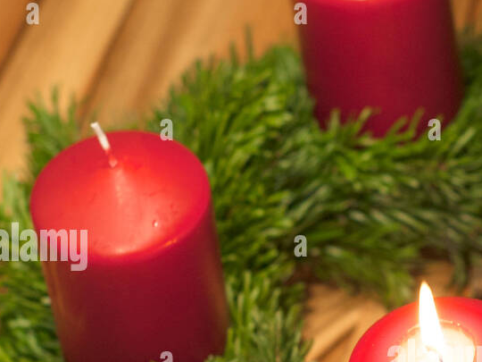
Please report the distance between the lens and point x=155, y=291.
approx. 762 millimetres

For this image, determine the depth of the candle flame.
approx. 694 millimetres

Determine the distance from the candle flame at x=430, y=322 to point x=397, y=62.
approx. 174 millimetres

What's the distance from my viewpoint to point x=397, y=62?
approx. 838 millimetres

How far does point x=447, y=185 lie from the point of view of this shot?
approx. 843 millimetres

Depth reading at point x=217, y=155?
approx. 829 millimetres

Length of the straight line joining point x=217, y=155 and point x=447, y=185?
approx. 83 millimetres

